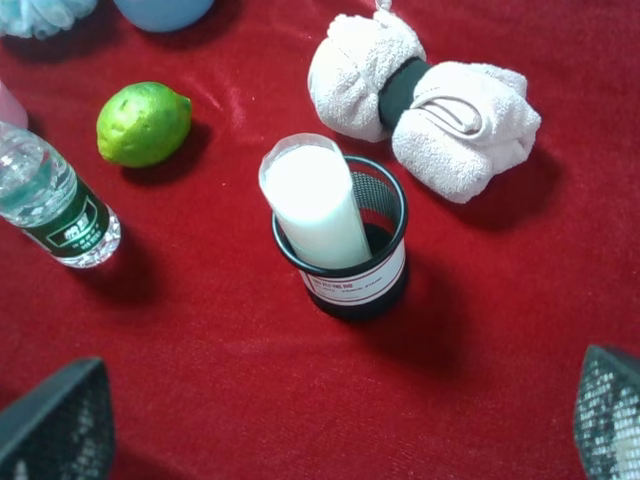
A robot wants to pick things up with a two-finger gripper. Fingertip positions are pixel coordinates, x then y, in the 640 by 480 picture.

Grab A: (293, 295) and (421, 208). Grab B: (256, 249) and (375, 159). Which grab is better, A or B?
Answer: B

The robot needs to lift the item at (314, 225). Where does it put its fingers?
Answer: [[238, 222], [372, 154]]

